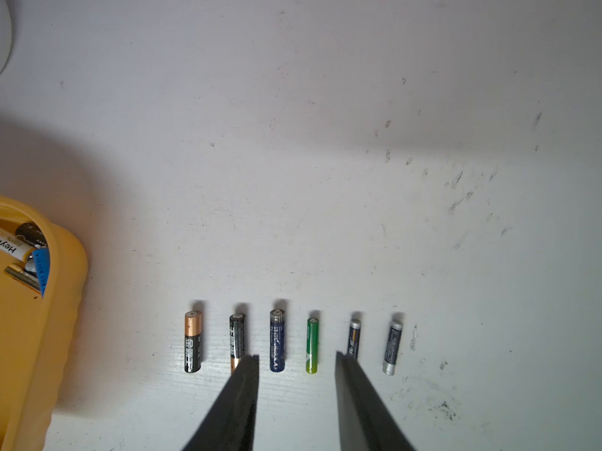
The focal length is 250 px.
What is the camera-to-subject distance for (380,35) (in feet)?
0.687

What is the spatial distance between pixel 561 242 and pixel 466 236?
75mm

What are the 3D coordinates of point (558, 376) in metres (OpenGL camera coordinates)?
(0.217, -0.119, -0.222)

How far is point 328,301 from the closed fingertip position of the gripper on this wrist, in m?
0.131

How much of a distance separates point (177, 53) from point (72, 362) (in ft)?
0.938

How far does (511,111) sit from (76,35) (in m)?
0.377

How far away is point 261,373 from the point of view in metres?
0.230

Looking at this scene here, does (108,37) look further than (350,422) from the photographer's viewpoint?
Yes

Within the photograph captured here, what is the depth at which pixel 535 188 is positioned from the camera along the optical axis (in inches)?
8.37

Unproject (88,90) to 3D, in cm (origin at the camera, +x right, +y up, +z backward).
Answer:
(-19.1, 11.3, -22.0)

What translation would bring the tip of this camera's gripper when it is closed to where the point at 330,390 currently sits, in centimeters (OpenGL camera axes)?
(2.9, -8.8, -13.3)

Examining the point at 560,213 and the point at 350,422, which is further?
the point at 560,213

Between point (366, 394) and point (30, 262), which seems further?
point (30, 262)

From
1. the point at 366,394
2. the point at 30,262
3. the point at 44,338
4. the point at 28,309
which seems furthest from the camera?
the point at 28,309

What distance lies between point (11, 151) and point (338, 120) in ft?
0.989

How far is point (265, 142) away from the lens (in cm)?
21.7

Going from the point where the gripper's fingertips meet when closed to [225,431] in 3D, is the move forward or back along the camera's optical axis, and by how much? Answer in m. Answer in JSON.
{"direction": "back", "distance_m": 0.032}

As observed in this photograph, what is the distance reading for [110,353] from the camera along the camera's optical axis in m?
0.234

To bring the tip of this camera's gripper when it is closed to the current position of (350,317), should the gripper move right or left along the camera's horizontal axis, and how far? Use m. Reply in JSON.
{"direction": "right", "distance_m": 0.045}

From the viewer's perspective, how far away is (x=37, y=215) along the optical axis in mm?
178

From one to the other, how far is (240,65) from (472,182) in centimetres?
21.5

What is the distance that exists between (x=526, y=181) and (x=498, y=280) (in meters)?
0.079

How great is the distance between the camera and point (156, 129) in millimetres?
220

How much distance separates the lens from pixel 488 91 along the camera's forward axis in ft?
0.687

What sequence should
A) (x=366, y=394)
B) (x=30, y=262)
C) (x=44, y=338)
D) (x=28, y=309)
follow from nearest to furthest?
(x=366, y=394) → (x=44, y=338) → (x=30, y=262) → (x=28, y=309)

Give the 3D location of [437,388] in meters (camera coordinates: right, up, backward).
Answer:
(0.118, -0.132, -0.226)

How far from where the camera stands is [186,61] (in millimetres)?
216
